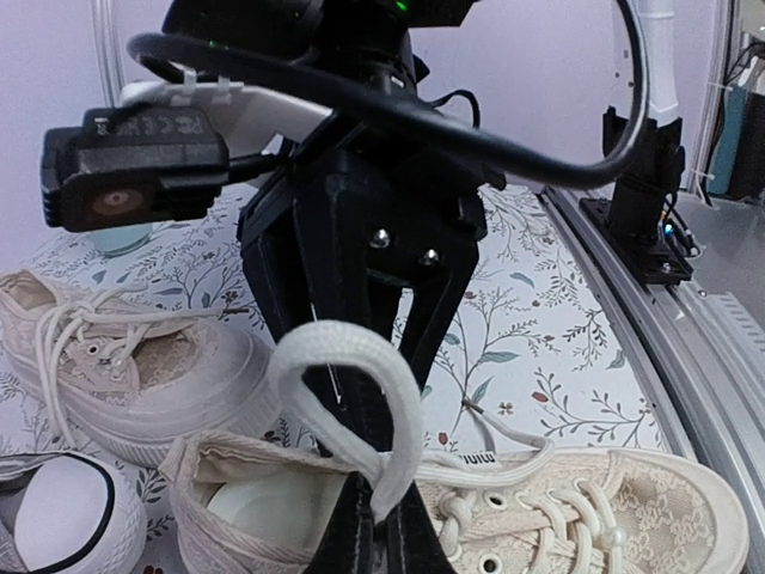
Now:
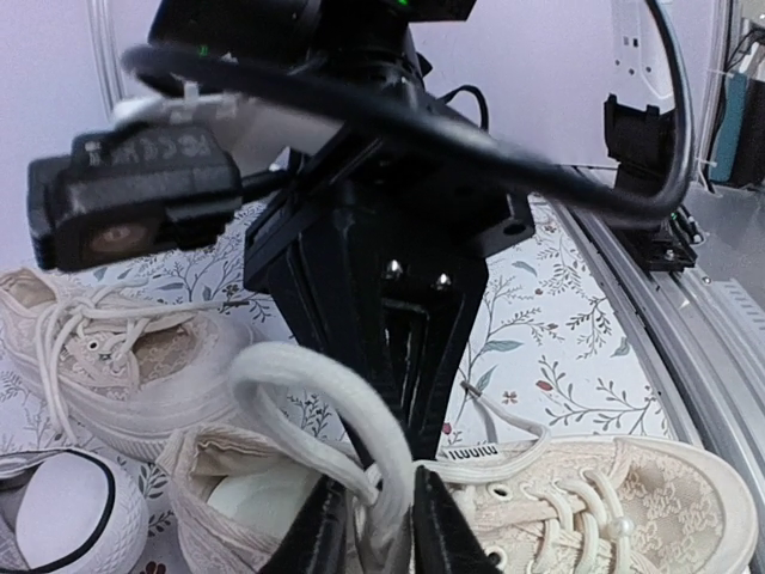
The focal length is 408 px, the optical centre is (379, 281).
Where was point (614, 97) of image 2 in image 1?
[613, 109]
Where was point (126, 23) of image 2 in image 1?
[129, 26]
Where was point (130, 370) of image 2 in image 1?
[130, 375]
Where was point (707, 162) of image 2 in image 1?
[704, 174]
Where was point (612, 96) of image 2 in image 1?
[611, 108]
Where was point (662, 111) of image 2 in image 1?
[660, 124]
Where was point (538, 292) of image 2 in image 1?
[535, 304]
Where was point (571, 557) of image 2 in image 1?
[565, 566]
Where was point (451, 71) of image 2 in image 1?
[453, 80]
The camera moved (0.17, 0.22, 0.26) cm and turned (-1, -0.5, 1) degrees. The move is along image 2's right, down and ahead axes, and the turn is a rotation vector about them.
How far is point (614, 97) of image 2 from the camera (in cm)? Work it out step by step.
Same point in image 1: (613, 109)
Lens distortion: too large to triangulate
Depth ≈ 33.4 cm
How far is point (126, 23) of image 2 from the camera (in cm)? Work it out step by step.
Same point in image 1: (129, 26)
Lens distortion: too large to triangulate
Depth ≈ 51.1 cm
